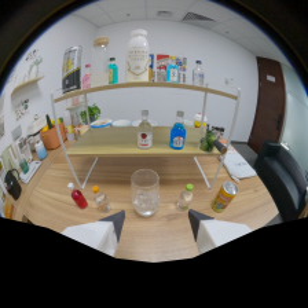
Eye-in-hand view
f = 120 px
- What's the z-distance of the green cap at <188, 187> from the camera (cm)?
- It's about 28.3 centimetres away.
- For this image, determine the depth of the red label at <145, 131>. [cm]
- I'd say 28.6 centimetres.
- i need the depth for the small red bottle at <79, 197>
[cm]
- 28.4 centimetres or so.
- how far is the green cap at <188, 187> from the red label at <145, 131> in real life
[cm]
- I'd say 17.6 centimetres.
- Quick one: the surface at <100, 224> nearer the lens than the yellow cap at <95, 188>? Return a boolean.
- true
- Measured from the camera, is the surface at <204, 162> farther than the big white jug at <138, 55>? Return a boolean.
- true
